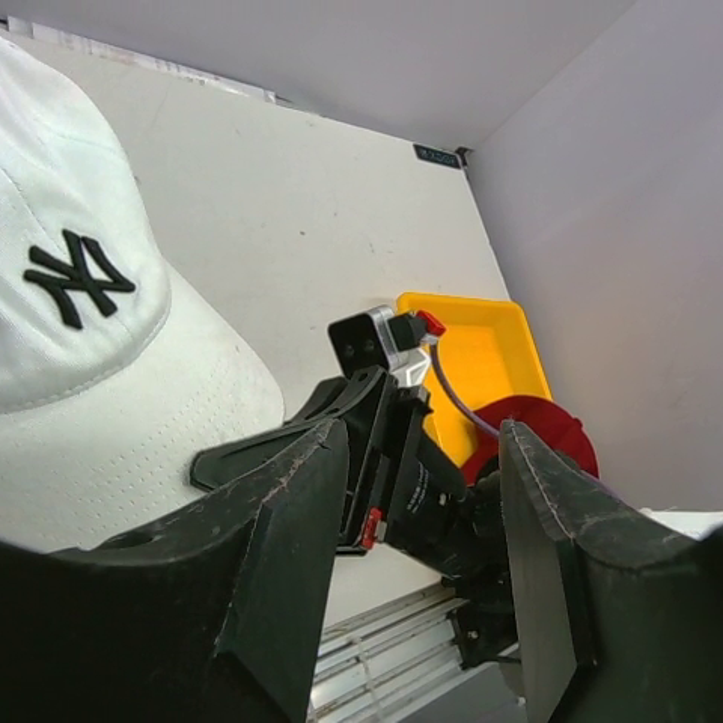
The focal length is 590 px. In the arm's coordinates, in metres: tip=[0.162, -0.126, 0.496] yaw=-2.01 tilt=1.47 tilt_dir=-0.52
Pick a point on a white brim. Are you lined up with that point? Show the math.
White brim: at (74, 470)
Going straight down, the gripper lands at: (46, 634)
Gap right in the picture: about -0.055 m (measured in the arm's xy plane; from this camera angle, the point appears right of the landing spot)
Gap up in the picture: about 0.019 m
Picture right, in the arm's axes = (cos(yaw), sin(yaw)) = (cos(-2.01), sin(-2.01)) = (-0.425, -0.905)
Picture up, in the arm's axes = (-sin(yaw), cos(yaw)) = (0.905, -0.425)
Move = gap right * picture right + gap up * picture up = -0.055 * (-0.425, -0.905) + 0.019 * (0.905, -0.425) = (0.041, 0.042) m
Goal = tip + move = (0.162, -0.126) + (0.041, 0.042) = (0.203, -0.084) m
Length of the move = sqrt(0.041^2 + 0.042^2) = 0.059 m
Lined up (within 0.02 m)? 0.059 >= 0.02, so no
